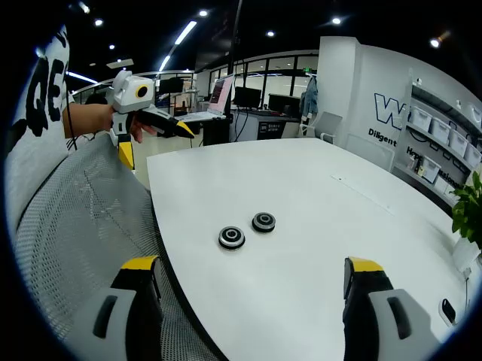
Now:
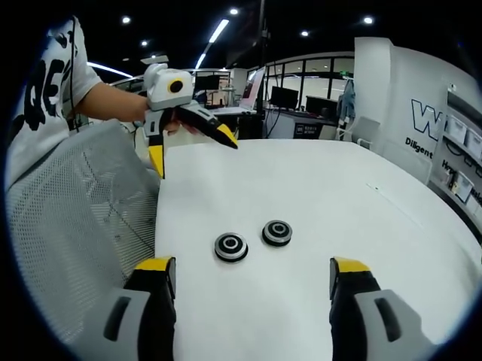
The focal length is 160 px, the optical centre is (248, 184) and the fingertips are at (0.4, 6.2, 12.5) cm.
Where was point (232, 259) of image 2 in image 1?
[234, 246]
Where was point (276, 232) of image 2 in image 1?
[263, 221]
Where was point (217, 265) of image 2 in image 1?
[222, 253]
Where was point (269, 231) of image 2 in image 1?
[257, 221]
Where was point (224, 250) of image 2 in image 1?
[227, 239]
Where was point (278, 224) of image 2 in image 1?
[264, 215]
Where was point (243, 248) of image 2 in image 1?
[241, 237]
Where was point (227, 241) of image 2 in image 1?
[228, 233]
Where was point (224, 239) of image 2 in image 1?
[226, 231]
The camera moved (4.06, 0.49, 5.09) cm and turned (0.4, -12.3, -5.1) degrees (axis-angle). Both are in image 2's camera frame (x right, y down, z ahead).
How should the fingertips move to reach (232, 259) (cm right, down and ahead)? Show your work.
Match in image 1: (234, 246)
Lens distortion: small
Corrected for the turn = (234, 246) rotated by (-0.4, 12.3, 5.1) degrees = (263, 247)
Shift in x = 263 - 232 = 31 px
Pixels from centre = 263 - 248 = 15 px
Depth = (focal length · move right - pixels from centre · move ahead) / shift = (160 · 4.06 - 15 · 5.09) / 31 = (649.6 - 76.35) / 31 = 573.25 / 31 = 18.5 cm
Right of the camera ≈ -2.0 cm
Down from the camera ≈ 9.5 cm
From the fingertips = (right, down, depth) - fingertips = (-2.0, 9.5, 18.5) - (0.4, 6.2, 12.5) = (-2.4, 3.3, 6.0) cm
Between the fingers? no
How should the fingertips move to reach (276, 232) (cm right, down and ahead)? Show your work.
Match in image 1: (263, 221)
Lens distortion: small
Corrected for the turn = (263, 221) rotated by (-0.4, 12.3, 5.1) degrees = (295, 227)
Shift in x = 295 - 276 = 19 px
Pixels from centre = 295 - 248 = 47 px
Depth = (focal length · move right - pixels from centre · move ahead) / shift = (160 · 4.06 - 47 · 5.09) / 19 = (649.6 - 239.23) / 19 = 410.37 / 19 = 21.6 cm
Right of the camera ≈ 3.9 cm
Down from the camera ≈ 6.8 cm
From the fingertips = (right, down, depth) - fingertips = (3.9, 6.8, 21.6) - (0.4, 6.2, 12.5) = (3.5, 0.6, 9.1) cm
Between the fingers? no
